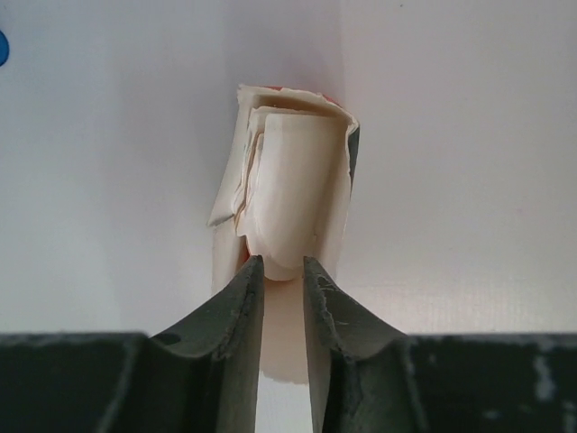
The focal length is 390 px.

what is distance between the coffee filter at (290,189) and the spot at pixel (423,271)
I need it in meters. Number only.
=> 0.173
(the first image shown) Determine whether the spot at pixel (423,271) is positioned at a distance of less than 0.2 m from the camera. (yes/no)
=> No
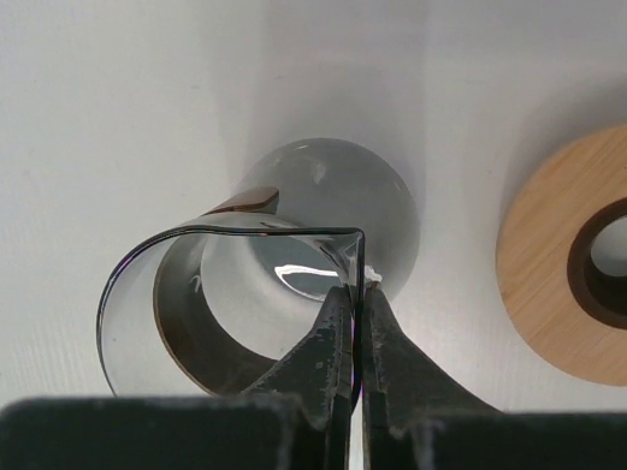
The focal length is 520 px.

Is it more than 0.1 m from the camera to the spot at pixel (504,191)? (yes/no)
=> Yes
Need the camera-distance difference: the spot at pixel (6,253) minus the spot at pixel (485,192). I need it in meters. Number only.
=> 0.066
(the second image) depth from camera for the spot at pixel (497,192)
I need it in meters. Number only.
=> 0.236
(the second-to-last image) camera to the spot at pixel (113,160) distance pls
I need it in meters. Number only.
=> 0.317
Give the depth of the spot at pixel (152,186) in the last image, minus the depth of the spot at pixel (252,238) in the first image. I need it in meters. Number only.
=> 0.083
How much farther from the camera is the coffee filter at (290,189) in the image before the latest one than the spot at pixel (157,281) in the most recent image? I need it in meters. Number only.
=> 0.036
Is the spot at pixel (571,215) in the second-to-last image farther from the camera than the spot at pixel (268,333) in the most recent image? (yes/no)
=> Yes
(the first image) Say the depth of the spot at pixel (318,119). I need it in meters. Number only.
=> 0.179
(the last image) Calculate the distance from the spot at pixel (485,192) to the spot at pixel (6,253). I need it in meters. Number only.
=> 0.260
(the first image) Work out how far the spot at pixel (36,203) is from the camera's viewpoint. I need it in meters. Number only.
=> 0.335
